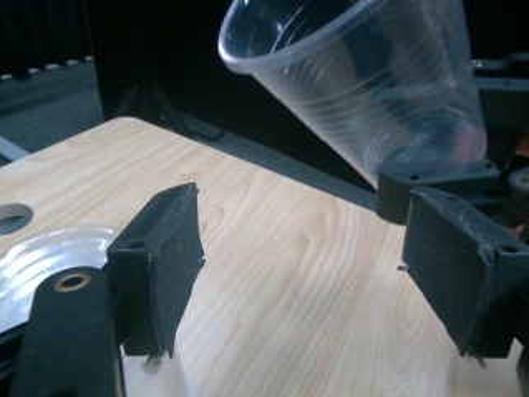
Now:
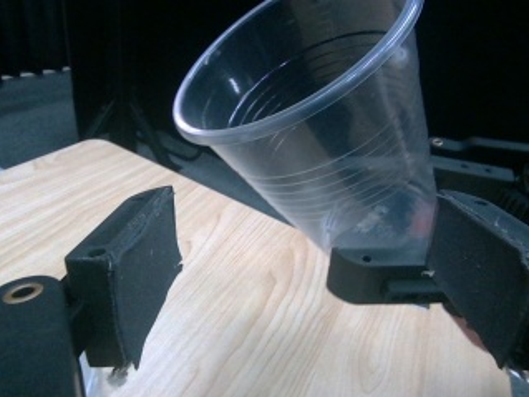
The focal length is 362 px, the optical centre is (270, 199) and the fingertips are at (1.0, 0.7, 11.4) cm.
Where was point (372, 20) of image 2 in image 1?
out of view
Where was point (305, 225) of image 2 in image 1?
[348, 149]
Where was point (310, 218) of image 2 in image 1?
[353, 142]
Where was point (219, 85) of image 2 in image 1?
[259, 21]
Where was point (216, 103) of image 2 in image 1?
[257, 36]
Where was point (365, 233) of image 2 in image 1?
[410, 154]
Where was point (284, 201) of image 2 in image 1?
[326, 126]
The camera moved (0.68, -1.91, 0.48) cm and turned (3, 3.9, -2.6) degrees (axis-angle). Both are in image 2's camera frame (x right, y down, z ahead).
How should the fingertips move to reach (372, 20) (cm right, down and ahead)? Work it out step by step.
Match in image 1: out of view, so can't triangulate
Estimated depth ≈ 10.9 cm
Right of the camera = (x - centre x) * depth / focal length = (372 - 270) * 10.9 / 362 = 3.1 cm
Down from the camera = (y - centre y) * depth / focal length = (20 - 199) * 10.9 / 362 = -5.4 cm
From the fingertips = (right, down, depth) - fingertips = (3.1, -5.4, 10.9) - (1.0, 0.7, 11.4) = (2.1, -6.1, -0.5) cm
Between the fingers? no
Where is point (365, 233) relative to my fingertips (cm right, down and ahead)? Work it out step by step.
Match in image 1: (410, 154)
Lens distortion: small
Corrected for the turn = (410, 154) rotated by (-3, -3.9, 2.6) degrees = (383, 180)
Parallax in y = 180 - 233 = -53 px
Pixels from centre = 180 - 199 = -19 px
Depth = (focal length * move down - pixels from centre * move ahead) / parallax = (362 * (-1.91) - (-19) * 0.48) / (-53) = (-691.42 - (-9.12)) / (-53) = -682.3 / (-53) = 12.9 cm
Right of the camera = (x - centre x) * depth / focal length = (365 - 270) * 12.9 / 362 = 3.4 cm
Down from the camera = (y - centre y) * depth / focal length = (233 - 199) * 12.9 / 362 = 1.2 cm
From the fingertips = (right, down, depth) - fingertips = (3.4, 1.2, 12.9) - (1.0, 0.7, 11.4) = (2.4, 0.5, 1.5) cm
Between the fingers? maybe
